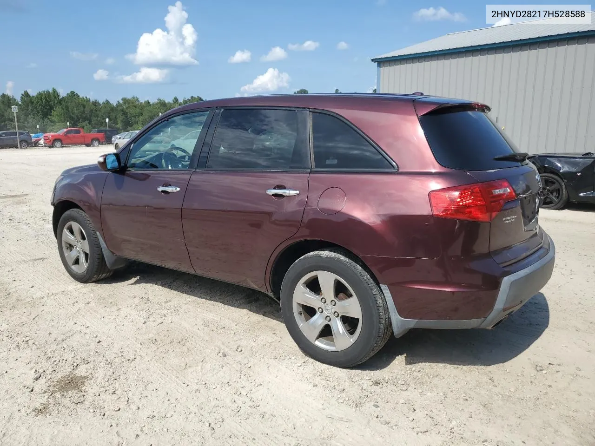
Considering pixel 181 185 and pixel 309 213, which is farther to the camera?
pixel 181 185

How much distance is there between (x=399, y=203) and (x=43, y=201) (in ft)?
32.6

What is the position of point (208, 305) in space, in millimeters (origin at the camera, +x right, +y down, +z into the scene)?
(-808, 750, 4359)

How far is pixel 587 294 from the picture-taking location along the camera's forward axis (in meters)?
4.51

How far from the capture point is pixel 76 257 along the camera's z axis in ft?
16.4

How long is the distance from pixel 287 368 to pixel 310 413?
20.4 inches

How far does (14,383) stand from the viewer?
3.10 m

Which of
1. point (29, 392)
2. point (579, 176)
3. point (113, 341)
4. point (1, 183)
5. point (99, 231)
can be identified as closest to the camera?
point (29, 392)

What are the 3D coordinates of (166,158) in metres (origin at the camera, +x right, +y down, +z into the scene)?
(-1.17, -0.58, 4.28)

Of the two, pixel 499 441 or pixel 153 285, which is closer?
pixel 499 441

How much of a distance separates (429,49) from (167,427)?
50.7 feet

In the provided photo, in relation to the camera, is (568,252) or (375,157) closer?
(375,157)

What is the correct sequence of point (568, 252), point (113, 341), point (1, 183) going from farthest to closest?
point (1, 183) → point (568, 252) → point (113, 341)

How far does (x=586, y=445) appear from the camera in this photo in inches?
95.5

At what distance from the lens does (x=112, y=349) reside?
3.54 meters

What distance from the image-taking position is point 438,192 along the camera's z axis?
107 inches

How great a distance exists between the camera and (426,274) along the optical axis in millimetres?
2803

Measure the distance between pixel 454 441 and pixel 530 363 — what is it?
111cm

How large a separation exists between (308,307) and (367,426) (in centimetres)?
94

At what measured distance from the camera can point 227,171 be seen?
3.70m

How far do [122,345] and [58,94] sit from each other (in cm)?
8080

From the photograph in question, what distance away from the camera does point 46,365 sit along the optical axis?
10.9 feet

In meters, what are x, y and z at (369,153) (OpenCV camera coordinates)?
(0.45, -0.44, 3.05)
